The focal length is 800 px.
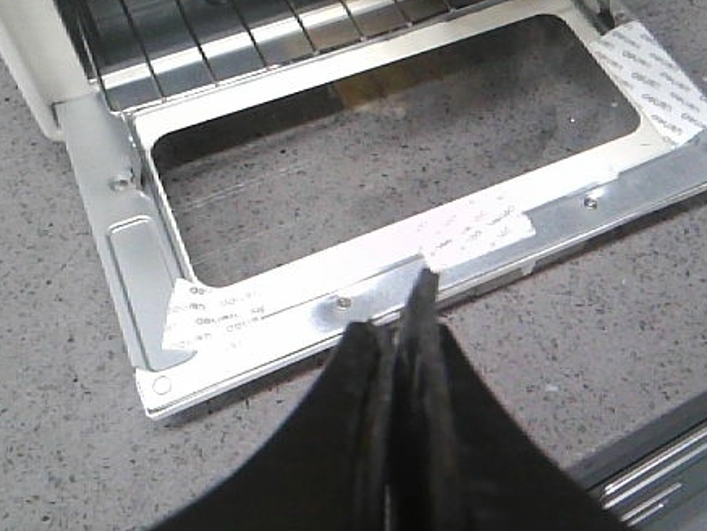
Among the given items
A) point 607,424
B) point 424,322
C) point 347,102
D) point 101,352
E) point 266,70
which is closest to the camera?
point 424,322

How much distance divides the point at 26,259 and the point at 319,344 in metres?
0.155

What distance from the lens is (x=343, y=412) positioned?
9.7cm

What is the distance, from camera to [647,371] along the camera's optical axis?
33.8 cm

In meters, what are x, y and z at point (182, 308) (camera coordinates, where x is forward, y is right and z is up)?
(0.322, -0.067, -0.017)

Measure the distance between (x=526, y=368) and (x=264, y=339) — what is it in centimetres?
11.2

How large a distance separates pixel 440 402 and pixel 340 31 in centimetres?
32.8

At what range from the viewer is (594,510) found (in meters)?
0.075

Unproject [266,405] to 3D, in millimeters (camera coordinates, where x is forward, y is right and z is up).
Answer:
(342, -36, -58)

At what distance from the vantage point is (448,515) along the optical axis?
78 millimetres

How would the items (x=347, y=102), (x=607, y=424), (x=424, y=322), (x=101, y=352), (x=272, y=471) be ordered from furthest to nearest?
(x=347, y=102) > (x=101, y=352) > (x=607, y=424) > (x=424, y=322) > (x=272, y=471)

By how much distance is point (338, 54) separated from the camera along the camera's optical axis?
389 mm

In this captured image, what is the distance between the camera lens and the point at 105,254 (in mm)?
338

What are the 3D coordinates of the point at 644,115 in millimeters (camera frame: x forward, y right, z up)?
(369, 139, 71)

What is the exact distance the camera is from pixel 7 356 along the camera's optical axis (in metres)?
0.359

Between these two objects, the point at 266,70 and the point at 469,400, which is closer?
the point at 469,400

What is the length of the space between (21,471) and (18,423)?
2.1cm

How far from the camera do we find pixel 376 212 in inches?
15.28

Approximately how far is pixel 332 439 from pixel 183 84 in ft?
1.046

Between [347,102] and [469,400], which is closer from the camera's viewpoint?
[469,400]

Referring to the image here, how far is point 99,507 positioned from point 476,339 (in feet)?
0.539

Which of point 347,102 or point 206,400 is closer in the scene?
point 206,400

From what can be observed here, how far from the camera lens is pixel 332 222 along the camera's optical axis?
38.6cm
